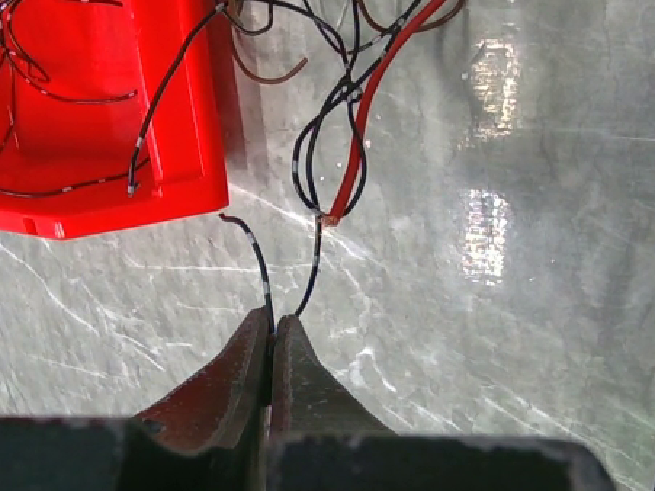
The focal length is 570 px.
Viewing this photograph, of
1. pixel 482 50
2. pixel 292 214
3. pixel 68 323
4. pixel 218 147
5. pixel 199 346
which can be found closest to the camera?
pixel 482 50

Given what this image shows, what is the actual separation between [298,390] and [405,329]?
159mm

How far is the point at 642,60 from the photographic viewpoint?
17.6 cm

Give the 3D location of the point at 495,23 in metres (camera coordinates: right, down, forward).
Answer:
(0.055, -0.073, 0.191)

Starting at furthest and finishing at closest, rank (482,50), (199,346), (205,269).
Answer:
1. (199,346)
2. (205,269)
3. (482,50)

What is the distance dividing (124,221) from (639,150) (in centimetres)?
18.2

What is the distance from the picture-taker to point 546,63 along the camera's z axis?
188 mm

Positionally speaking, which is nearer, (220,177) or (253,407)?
(253,407)

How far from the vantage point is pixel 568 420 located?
0.738 feet

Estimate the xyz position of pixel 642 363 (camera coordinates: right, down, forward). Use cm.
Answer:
(11.2, 4.2, 20.5)

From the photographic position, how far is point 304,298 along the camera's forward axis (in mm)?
264

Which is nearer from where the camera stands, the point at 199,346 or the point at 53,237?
the point at 53,237

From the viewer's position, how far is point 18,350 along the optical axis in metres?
0.408

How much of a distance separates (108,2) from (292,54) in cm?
9.8

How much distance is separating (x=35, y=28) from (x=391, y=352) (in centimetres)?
24.1

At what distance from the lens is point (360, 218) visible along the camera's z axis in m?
0.238

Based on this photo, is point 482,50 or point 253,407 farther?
point 482,50

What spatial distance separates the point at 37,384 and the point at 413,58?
36.4 cm

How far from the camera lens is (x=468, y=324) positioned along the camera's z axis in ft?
0.759

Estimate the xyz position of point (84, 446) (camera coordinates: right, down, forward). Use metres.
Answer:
(-0.014, 0.012, 0.033)

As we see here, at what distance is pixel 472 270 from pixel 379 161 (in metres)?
0.056

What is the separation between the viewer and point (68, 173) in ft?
0.923

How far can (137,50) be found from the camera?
20.6 centimetres
